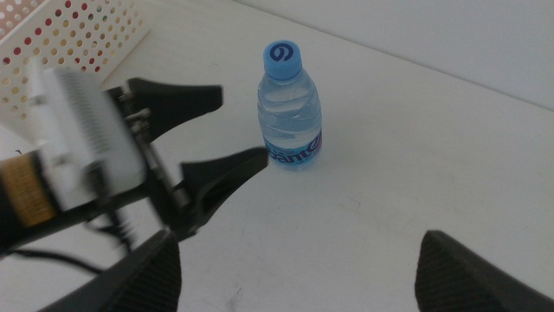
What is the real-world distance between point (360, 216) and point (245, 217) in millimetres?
127

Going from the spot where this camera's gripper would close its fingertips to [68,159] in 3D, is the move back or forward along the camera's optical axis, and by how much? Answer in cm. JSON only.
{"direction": "forward", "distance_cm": 7.9}

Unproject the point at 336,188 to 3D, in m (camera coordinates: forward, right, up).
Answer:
(0.449, 0.068, -0.038)

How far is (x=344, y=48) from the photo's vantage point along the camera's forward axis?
1.805ft

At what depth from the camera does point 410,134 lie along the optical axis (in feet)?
1.568

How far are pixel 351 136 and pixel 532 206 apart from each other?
206mm

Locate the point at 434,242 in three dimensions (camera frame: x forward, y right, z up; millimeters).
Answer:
(106, 42, -23)

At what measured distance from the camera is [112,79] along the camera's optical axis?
0.544 m

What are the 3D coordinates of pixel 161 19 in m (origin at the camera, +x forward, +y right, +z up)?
(0.587, -0.173, 0.202)

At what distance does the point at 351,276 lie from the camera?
397 mm

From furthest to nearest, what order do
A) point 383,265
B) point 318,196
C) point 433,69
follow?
point 433,69 > point 318,196 > point 383,265

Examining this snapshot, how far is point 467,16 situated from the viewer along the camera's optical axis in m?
0.433

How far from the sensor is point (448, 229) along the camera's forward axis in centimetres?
41.3

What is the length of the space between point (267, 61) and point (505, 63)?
0.311 meters

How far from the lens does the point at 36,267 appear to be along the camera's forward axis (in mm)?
428

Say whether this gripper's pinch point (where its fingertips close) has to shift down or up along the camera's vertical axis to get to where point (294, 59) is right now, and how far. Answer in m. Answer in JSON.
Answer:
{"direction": "up", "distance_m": 0.106}

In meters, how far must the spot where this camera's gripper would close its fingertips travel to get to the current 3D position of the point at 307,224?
0.315

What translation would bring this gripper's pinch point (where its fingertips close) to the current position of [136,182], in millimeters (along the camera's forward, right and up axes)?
(112, -89, 16)

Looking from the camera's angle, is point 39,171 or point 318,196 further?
point 318,196

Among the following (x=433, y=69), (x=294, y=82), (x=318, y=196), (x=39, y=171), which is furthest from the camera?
(x=433, y=69)

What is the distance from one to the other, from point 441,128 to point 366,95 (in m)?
0.101

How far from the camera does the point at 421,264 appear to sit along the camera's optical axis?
11.4 cm

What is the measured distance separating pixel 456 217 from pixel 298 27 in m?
0.334

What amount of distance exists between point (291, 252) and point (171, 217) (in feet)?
0.654

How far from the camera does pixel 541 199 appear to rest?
415mm

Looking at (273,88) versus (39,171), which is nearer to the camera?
(39,171)

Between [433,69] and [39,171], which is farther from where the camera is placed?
[433,69]
